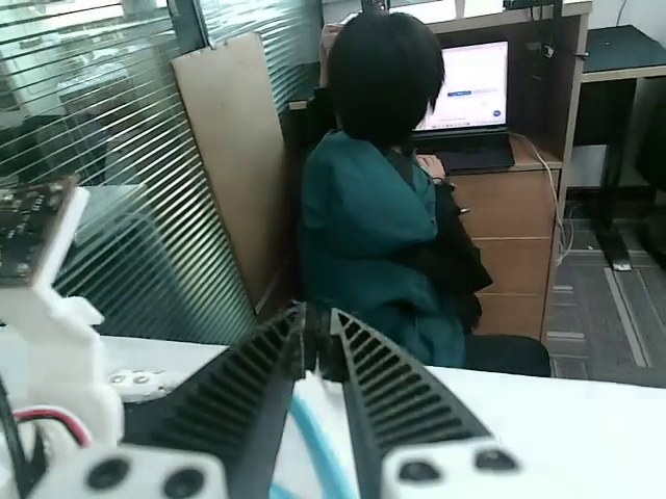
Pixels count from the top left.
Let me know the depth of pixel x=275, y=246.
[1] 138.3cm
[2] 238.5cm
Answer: 1
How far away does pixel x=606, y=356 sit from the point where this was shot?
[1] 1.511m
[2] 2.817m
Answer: 1
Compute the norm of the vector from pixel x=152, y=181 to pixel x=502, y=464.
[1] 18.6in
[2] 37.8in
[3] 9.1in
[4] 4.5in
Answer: 2
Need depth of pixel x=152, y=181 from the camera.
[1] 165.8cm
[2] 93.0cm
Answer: 2
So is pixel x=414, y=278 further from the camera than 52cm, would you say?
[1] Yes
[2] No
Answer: 1
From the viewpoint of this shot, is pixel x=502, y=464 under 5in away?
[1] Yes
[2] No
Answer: 1
